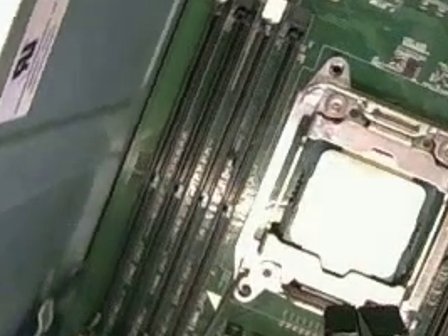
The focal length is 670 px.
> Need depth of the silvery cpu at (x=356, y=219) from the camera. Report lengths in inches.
Approximately 10.0 in.
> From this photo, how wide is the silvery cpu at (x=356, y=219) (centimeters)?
roughly 4.5 cm
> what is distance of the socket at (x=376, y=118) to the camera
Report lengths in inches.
Its depth is about 10.0 in.
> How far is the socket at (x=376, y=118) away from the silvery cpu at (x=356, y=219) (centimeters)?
About 3.9 cm, straight-line.
